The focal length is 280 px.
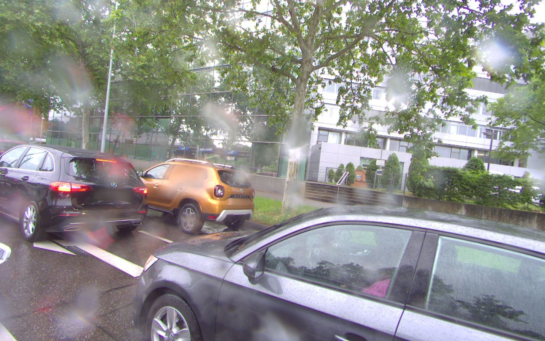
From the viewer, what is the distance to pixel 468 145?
45.4 metres

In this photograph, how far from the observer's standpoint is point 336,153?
1485 inches

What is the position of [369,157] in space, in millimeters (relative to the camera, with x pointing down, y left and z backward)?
(-2676, -13065, -38111)

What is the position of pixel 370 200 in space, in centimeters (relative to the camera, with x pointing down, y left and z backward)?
(134, -609, -1755)

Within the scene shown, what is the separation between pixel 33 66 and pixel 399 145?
150ft

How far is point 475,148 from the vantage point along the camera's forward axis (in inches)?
1800

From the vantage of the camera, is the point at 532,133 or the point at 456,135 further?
the point at 456,135

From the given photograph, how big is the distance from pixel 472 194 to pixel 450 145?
35973 millimetres

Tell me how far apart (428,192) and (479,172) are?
156 inches

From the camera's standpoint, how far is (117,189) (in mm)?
4936

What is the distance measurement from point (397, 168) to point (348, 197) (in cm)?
464

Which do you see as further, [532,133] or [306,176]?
[532,133]

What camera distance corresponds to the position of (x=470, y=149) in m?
46.8

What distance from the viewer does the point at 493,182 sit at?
14217 mm

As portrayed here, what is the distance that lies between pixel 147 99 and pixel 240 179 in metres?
13.7

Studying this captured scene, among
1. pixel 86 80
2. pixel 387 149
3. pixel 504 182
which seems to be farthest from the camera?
pixel 387 149

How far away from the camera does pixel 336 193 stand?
19033mm

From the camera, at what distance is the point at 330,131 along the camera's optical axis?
147 feet

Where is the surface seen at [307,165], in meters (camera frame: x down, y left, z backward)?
(-0.81, -2.33, -19.41)

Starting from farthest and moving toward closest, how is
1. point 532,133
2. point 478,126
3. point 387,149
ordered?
1. point 387,149
2. point 532,133
3. point 478,126

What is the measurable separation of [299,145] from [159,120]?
97.8 feet

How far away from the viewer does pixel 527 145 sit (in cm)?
2322

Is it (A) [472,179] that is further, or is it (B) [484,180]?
(A) [472,179]
